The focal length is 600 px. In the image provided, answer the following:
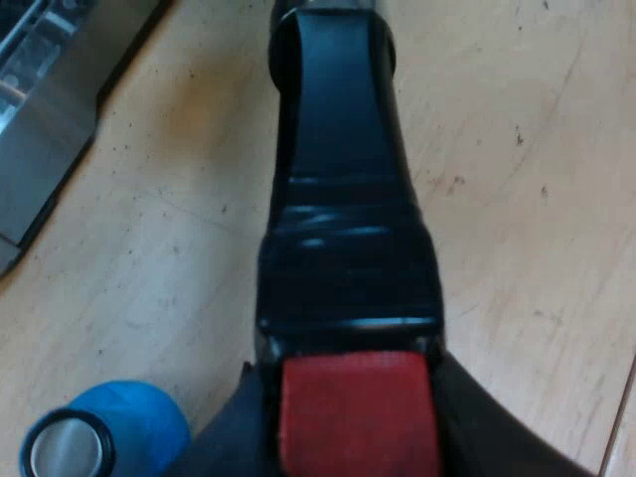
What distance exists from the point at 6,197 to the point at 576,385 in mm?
228

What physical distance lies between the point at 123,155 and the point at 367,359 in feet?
0.670

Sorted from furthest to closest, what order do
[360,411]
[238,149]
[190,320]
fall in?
[238,149]
[190,320]
[360,411]

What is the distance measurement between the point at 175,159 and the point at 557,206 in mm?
170

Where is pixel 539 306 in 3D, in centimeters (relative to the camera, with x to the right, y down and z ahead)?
(9.0, 2.2, 25.5)

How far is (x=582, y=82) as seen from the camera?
29.2 centimetres

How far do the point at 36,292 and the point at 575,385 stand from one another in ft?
0.713

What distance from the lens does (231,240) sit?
25.0 cm

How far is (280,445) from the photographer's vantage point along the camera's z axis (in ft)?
0.260

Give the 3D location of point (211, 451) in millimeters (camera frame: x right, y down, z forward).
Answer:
(-15, 26, 78)

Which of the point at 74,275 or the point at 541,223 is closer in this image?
the point at 74,275

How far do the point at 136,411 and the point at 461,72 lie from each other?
207 millimetres

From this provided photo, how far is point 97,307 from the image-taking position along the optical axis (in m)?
0.237

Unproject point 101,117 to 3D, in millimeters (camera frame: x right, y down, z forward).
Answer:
(-97, -59, 263)

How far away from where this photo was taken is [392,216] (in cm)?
9.5

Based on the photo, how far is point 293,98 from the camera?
0.110 m

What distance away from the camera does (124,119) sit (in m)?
0.263

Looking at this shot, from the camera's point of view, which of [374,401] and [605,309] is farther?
[605,309]

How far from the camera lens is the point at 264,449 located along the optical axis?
0.084 m

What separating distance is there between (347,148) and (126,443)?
114 mm

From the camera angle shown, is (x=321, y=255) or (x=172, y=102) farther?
(x=172, y=102)

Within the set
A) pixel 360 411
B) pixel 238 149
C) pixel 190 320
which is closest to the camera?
pixel 360 411

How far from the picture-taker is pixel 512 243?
0.263m
